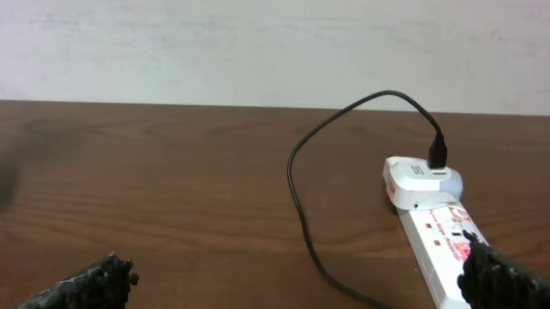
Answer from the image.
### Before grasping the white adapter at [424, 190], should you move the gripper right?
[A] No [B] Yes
B

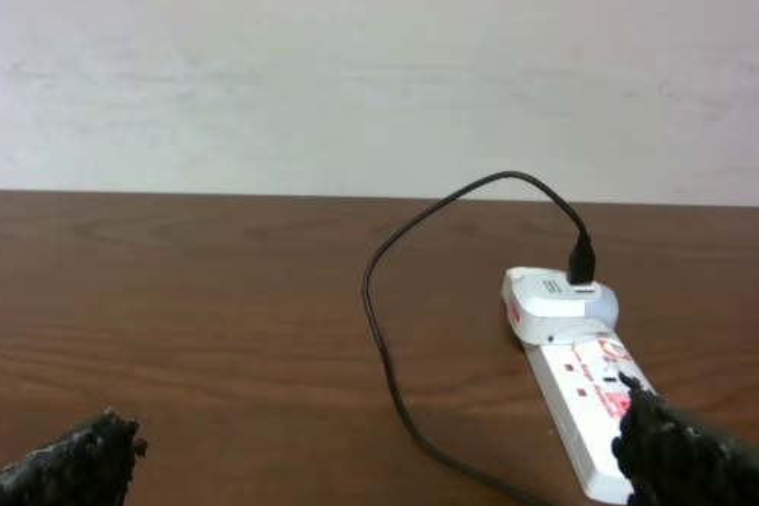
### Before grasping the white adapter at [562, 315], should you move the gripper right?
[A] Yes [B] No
A

